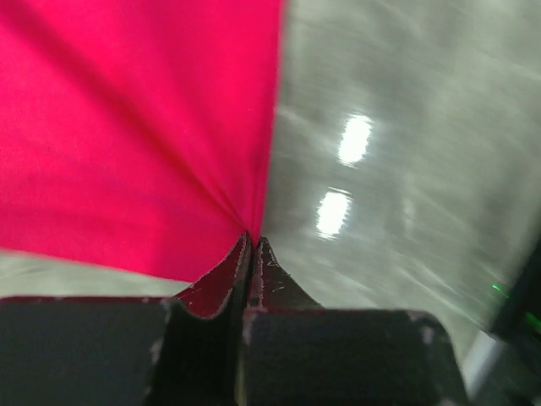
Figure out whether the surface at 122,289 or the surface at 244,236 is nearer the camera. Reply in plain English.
From the camera's viewpoint, the closer of the surface at 244,236 and the surface at 122,289 is the surface at 244,236.

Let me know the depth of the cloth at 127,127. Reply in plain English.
Measured from the camera, the cloth at 127,127 is 6.5 inches away.

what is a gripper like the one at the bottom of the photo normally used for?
it's used for grabbing and holding things.

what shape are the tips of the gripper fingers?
pointed, tapering to a tip

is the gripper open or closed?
closed, pinching the fabric

